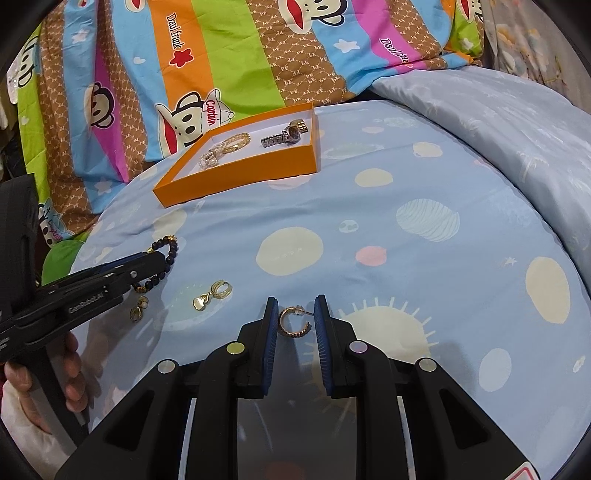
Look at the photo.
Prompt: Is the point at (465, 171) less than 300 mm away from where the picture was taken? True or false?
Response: true

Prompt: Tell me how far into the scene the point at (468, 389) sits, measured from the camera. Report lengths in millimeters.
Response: It's roughly 72 mm from the lens.

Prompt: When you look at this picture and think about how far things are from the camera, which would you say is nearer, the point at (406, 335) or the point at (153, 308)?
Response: The point at (406, 335) sits closer.

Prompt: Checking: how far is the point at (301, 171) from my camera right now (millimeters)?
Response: Somewhere near 219 mm.

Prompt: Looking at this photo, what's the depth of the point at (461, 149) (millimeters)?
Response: 194 mm, roughly.

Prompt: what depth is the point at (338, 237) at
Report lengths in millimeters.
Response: Looks like 156 mm.

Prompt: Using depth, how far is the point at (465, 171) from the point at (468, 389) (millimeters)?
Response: About 191 mm apart.

